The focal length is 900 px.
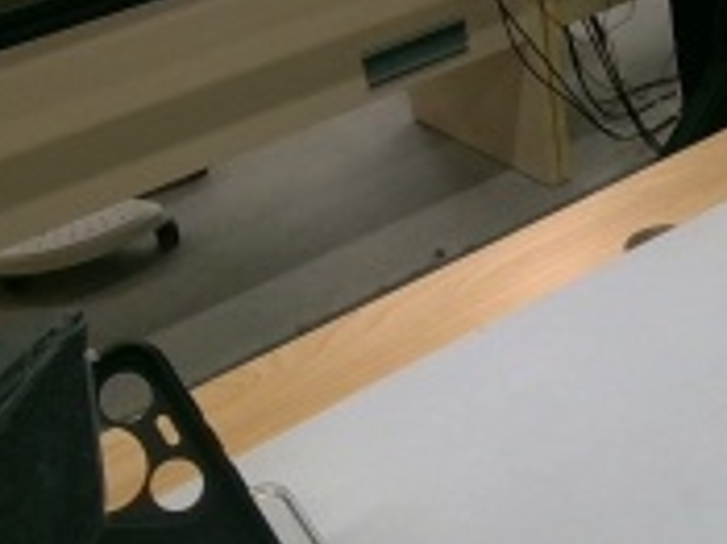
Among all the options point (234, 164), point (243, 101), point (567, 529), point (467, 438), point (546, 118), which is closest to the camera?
point (567, 529)

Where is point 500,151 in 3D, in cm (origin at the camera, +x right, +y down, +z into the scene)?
(30.6, -26.7, 199.3)

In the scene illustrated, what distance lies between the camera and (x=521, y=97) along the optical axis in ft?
5.999

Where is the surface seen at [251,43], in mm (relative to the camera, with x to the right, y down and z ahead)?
(-175, -361, 1449)

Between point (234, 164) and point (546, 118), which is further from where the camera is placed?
point (234, 164)

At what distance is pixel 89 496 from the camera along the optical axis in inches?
3.55

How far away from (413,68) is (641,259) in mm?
1155

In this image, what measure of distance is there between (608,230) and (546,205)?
4.114 ft

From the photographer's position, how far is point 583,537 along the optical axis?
1.168ft

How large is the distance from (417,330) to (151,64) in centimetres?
99.5

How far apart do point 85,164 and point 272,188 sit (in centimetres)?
74.5

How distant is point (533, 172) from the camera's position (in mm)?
1905

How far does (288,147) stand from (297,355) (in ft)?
5.963

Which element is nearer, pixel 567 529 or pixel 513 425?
pixel 567 529

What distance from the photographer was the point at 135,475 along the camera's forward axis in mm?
465

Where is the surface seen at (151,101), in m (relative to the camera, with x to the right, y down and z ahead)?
(-0.324, -0.262, 1.419)

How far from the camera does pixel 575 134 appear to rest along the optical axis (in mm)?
1911

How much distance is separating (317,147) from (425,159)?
1.050 feet

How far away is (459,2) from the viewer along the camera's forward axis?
5.204 ft

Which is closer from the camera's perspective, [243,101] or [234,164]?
[243,101]

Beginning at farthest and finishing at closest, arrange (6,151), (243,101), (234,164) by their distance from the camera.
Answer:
1. (234,164)
2. (243,101)
3. (6,151)

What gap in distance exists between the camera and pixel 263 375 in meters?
0.525

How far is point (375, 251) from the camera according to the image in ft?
5.916
